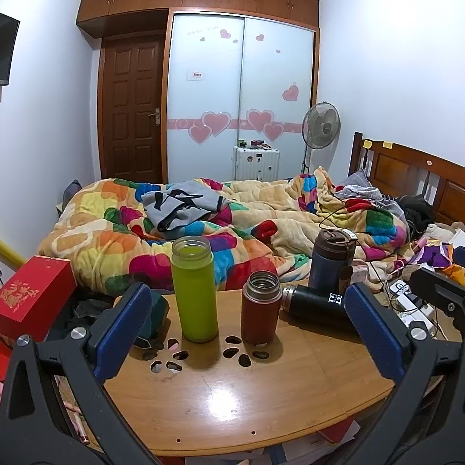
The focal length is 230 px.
measured depth of the tall lime-green lidless flask:
29.2 cm
the tall lime-green lidless flask measured width:
5.9 cm
